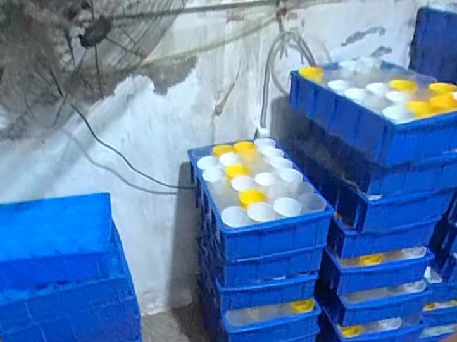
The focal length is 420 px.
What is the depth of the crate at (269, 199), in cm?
111.3
